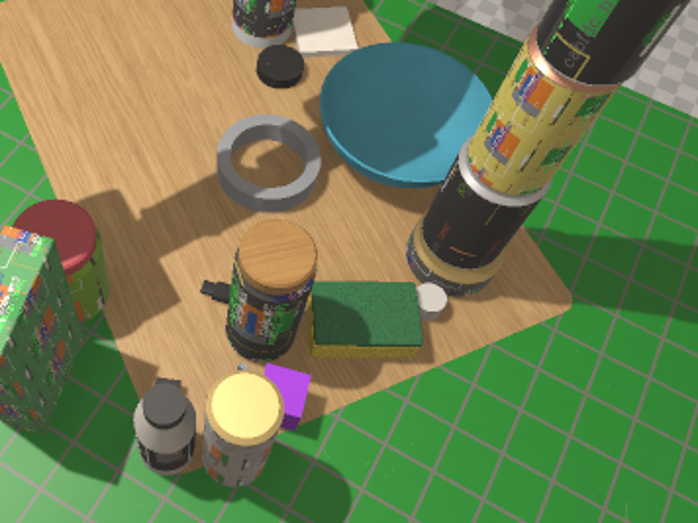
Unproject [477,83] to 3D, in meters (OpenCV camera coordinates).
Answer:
(0.122, -0.175, 0.787)

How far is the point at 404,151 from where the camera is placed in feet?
2.596

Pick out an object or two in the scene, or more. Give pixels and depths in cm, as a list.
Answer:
- box [18, 330]: 45.9 cm
- cap [279, 67]: 80.4 cm
- sponge [363, 320]: 65.6 cm
- can [532, 124]: 53.7 cm

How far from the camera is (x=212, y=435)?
49.7cm

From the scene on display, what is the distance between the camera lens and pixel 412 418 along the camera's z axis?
0.656 metres

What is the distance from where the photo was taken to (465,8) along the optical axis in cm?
188.9

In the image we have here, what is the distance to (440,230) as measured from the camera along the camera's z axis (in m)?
0.669

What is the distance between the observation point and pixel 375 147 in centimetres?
78.7

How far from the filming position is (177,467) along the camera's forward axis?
57.3 centimetres

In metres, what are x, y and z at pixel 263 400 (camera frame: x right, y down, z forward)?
(-0.058, 0.094, 0.497)

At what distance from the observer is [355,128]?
79.3 cm
